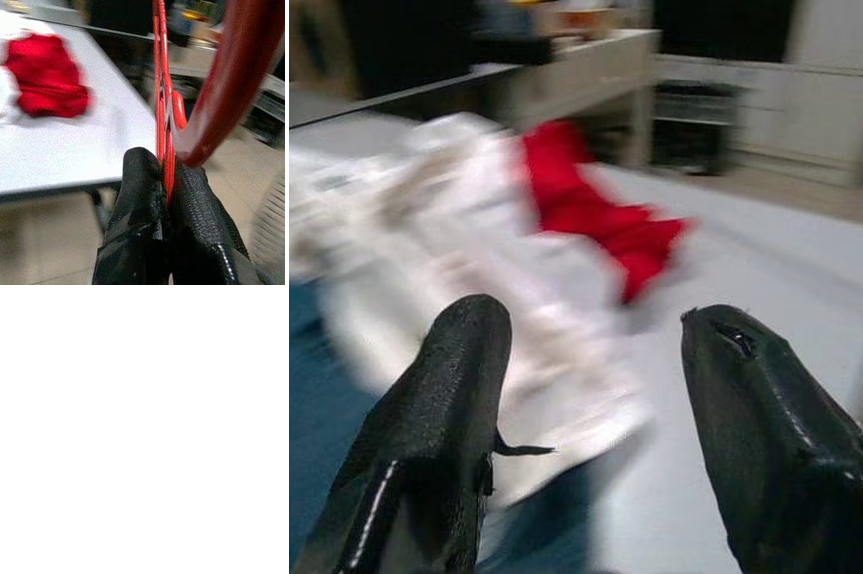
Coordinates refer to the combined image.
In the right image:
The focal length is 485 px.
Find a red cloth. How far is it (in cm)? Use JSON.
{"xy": [591, 209], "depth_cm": 31.1}
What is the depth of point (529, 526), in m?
0.18
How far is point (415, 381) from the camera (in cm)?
6.9
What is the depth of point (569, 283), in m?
0.26
